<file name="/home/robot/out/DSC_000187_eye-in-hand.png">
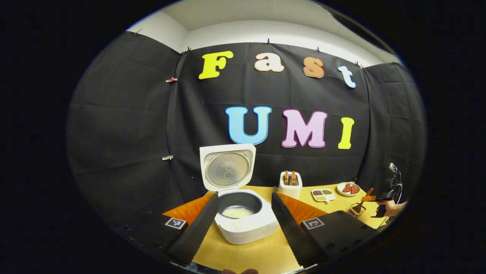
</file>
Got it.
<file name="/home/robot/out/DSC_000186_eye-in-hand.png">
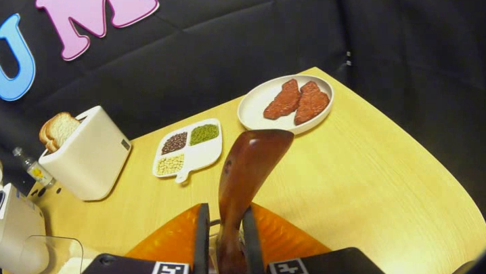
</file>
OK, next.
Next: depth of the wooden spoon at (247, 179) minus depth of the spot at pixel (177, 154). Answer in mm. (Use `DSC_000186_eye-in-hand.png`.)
Around -330 millimeters

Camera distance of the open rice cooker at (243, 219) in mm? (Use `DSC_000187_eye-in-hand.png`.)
Around 333 millimeters

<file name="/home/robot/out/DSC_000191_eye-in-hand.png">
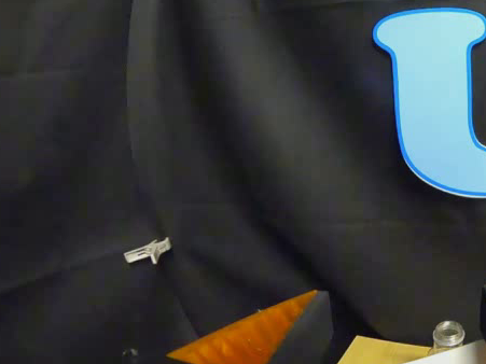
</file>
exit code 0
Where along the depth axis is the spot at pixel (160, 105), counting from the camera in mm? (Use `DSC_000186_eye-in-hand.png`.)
Around 654 millimeters

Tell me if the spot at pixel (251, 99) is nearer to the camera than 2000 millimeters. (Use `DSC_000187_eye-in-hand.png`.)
Yes

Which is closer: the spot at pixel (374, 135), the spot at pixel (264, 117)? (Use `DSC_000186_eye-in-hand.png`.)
The spot at pixel (374, 135)

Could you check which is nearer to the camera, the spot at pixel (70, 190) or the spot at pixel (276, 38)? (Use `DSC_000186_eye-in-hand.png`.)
The spot at pixel (70, 190)

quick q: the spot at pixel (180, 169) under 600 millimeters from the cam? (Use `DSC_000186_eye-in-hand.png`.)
Yes

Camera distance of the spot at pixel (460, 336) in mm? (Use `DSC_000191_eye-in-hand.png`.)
Around 325 millimeters

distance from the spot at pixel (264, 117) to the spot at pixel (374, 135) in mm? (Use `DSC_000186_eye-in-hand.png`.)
Around 215 millimeters

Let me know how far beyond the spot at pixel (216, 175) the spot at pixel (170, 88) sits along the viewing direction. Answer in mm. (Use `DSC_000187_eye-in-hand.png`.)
Around 360 millimeters

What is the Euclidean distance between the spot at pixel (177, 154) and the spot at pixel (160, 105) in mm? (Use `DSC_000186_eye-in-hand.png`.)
Around 299 millimeters

